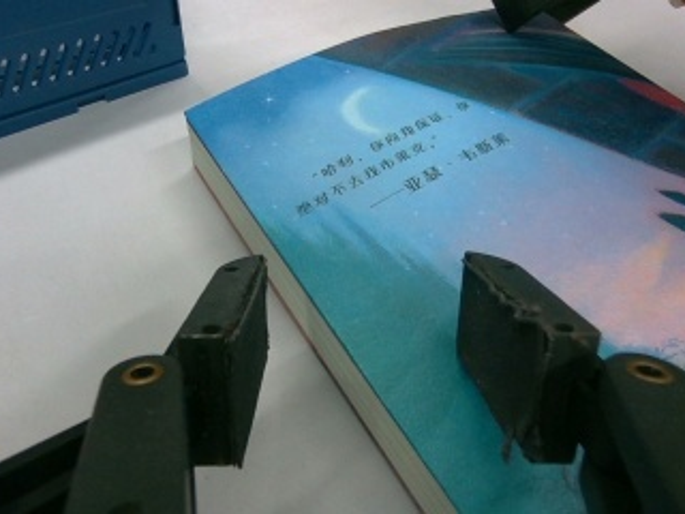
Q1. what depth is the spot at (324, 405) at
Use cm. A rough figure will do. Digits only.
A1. 12

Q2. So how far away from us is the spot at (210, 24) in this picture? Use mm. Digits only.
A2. 226

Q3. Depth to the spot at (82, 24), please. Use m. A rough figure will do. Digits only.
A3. 0.16

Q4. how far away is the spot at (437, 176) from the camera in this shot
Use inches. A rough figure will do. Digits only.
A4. 5

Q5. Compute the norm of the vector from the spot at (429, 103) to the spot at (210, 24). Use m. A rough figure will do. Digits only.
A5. 0.14

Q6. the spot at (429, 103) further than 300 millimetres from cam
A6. no

